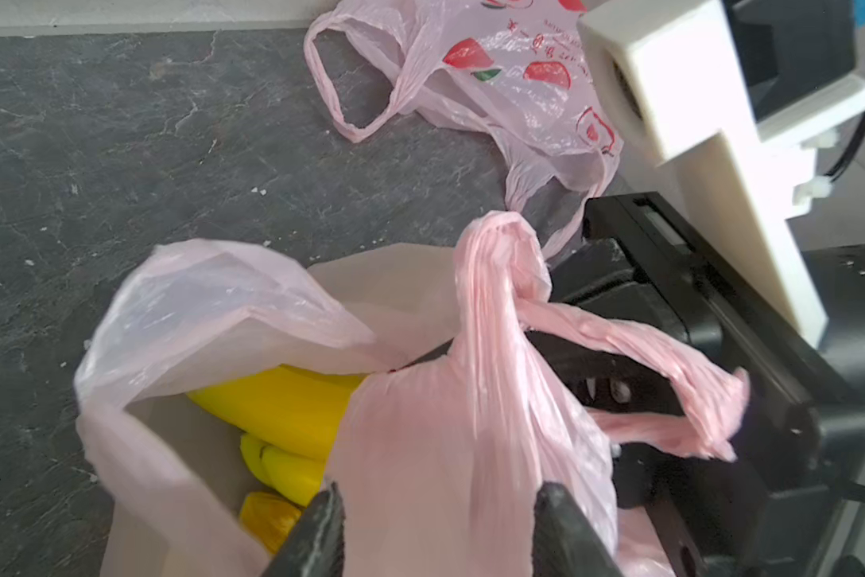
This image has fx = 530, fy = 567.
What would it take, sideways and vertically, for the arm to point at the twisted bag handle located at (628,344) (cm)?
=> 4.2 centimeters right, 1.1 centimeters up.
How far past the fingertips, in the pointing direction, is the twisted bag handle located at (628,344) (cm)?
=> Around 3.3 centimeters.
